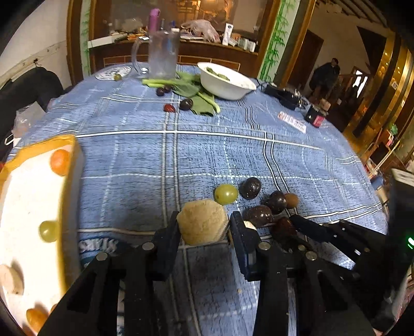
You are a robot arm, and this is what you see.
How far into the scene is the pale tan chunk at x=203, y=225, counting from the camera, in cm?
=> 11.4 cm.
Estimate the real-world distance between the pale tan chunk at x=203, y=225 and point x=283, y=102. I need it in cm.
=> 46.6 cm.
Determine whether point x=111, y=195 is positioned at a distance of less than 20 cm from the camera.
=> Yes.
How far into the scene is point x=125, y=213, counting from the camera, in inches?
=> 5.8 in.
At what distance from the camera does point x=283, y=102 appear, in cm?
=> 41.6 cm.
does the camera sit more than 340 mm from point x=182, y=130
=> No.
